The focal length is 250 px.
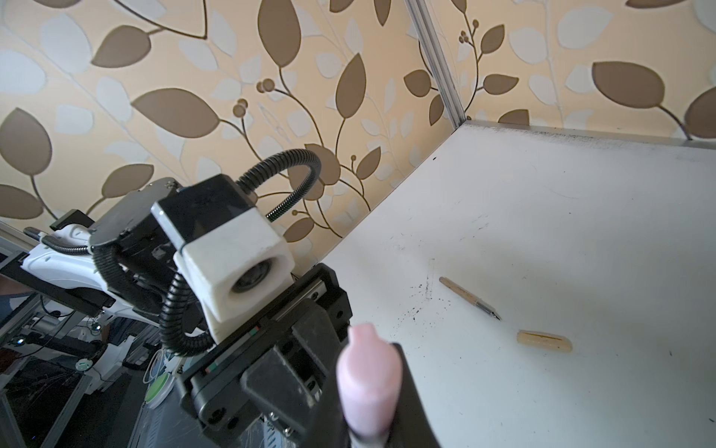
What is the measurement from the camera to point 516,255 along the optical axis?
0.429m

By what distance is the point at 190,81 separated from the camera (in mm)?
545

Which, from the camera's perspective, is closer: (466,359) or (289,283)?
(289,283)

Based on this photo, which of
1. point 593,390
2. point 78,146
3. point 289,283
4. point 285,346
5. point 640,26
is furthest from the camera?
point 78,146

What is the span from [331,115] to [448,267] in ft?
1.577

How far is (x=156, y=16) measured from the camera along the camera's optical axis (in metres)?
0.490

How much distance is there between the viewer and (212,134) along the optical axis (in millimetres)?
594

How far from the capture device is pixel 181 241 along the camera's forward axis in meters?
0.089

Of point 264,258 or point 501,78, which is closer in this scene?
point 264,258

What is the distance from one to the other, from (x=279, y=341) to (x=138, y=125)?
2.111ft

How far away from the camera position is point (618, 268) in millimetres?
340

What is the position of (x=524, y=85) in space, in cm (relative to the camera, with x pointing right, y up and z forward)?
(36.4, 28.7, 58.0)

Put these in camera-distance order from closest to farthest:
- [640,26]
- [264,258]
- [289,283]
1. [264,258]
2. [289,283]
3. [640,26]

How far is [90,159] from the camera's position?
20.59 inches

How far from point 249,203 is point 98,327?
4.697 ft

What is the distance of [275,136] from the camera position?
0.651 m

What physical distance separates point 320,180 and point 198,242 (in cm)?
66.6

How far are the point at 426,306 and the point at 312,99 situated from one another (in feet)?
1.790

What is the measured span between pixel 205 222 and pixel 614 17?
60.6 cm

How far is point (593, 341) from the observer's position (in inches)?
12.10

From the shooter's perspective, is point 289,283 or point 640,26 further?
point 640,26

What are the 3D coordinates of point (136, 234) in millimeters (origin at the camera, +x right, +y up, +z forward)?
(-137, -9, 149)

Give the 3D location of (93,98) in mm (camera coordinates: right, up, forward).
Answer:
(-541, 219, 494)
